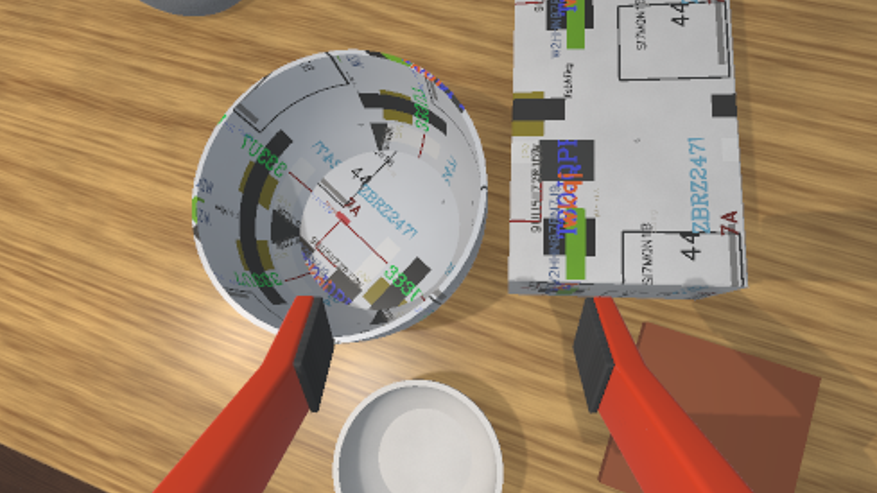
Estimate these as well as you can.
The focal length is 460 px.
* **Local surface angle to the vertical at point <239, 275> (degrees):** 4°
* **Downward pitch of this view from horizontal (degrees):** 75°
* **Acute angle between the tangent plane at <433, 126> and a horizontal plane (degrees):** 75°
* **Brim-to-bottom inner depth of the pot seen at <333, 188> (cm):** 7.3 centimeters
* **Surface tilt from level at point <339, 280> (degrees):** 0°
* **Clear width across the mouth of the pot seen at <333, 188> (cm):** 13.7 centimeters
